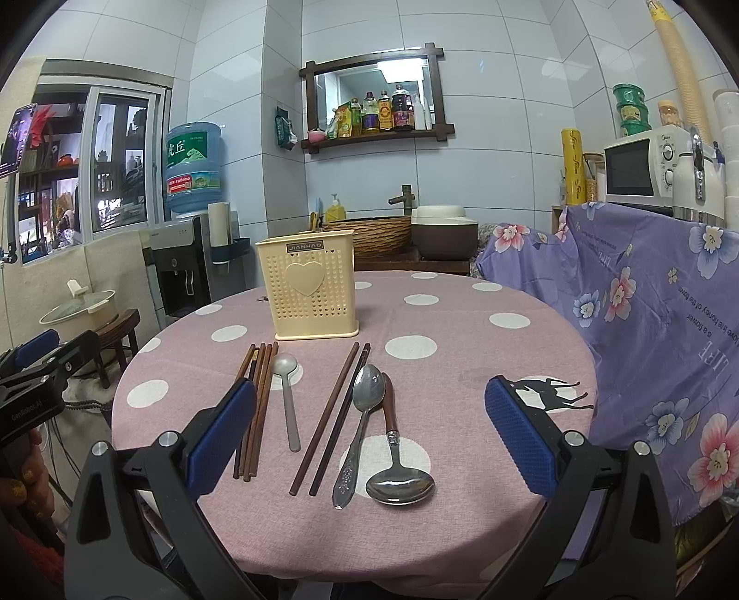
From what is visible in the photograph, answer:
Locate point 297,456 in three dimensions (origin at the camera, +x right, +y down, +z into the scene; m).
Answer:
(-0.061, 0.133, 0.205)

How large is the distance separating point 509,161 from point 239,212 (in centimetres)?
129.2

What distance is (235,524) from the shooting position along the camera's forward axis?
0.134 m

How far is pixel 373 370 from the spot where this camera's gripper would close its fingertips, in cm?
16.1

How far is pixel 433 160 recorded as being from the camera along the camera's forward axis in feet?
4.085

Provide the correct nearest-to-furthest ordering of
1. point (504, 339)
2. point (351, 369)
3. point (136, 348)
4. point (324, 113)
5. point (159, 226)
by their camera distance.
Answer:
point (351, 369) → point (504, 339) → point (136, 348) → point (159, 226) → point (324, 113)

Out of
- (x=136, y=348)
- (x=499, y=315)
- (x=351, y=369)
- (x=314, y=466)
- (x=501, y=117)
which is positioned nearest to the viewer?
(x=314, y=466)

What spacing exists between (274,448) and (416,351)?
0.221 m

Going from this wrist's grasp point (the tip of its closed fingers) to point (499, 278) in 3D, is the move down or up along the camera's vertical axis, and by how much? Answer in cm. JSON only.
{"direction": "up", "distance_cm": 10.0}

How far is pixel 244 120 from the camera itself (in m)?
0.981

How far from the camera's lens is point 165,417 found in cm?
23.8

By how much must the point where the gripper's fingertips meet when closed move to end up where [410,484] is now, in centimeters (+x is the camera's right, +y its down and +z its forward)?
(2.4, 8.2, 2.2)

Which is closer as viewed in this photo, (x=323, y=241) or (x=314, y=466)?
(x=314, y=466)

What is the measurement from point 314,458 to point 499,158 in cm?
142.6

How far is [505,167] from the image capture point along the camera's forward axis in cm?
116.9

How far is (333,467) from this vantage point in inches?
7.67

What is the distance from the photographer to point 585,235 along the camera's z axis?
0.834m

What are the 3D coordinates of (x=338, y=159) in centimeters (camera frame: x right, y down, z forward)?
(-16.5, -71.8, 134.5)

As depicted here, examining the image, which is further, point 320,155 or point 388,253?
point 320,155

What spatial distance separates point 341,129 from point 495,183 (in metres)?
0.796

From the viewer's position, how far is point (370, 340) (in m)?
0.412

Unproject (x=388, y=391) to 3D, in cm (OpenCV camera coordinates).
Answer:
(1.8, 9.5, 27.7)

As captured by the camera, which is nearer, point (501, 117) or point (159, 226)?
point (159, 226)

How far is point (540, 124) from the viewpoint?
103.7 cm

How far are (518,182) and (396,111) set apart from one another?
0.680 m

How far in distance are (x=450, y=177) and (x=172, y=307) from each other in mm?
1433

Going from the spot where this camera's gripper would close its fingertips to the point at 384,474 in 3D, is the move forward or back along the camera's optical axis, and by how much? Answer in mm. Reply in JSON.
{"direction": "forward", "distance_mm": 39}
